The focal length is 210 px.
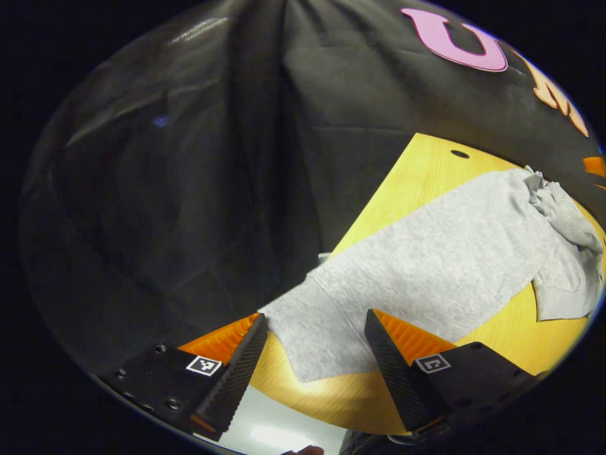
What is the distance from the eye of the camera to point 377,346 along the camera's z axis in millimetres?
104

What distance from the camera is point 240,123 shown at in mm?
366

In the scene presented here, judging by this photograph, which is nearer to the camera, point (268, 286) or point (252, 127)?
point (252, 127)

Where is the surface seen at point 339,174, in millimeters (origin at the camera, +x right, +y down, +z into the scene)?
(135, -229, 727)

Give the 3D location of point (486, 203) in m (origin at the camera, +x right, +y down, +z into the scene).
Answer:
(0.300, -0.048, 0.227)

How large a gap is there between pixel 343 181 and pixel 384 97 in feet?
1.30

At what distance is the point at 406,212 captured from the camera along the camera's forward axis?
242 millimetres

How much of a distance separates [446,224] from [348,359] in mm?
212

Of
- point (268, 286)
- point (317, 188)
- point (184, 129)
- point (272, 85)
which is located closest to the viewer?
point (184, 129)

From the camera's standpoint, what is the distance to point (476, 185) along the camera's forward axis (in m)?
0.26

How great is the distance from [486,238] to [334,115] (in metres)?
0.58

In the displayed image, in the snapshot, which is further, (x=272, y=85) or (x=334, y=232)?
(x=334, y=232)

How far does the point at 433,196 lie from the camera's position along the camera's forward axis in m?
0.26

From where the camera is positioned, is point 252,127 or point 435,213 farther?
point 252,127

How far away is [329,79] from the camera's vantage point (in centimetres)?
45.3

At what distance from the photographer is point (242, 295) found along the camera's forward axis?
1.931ft

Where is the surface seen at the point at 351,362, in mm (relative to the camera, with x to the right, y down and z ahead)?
(35, 117, 119)

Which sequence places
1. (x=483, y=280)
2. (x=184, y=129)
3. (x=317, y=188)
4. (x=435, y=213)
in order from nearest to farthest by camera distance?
(x=483, y=280) → (x=435, y=213) → (x=184, y=129) → (x=317, y=188)

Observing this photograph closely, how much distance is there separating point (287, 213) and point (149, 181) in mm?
489

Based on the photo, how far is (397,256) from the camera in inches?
7.52

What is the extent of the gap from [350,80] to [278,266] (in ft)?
2.46

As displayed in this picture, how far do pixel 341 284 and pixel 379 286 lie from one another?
0.117 feet

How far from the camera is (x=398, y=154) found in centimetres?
57.3
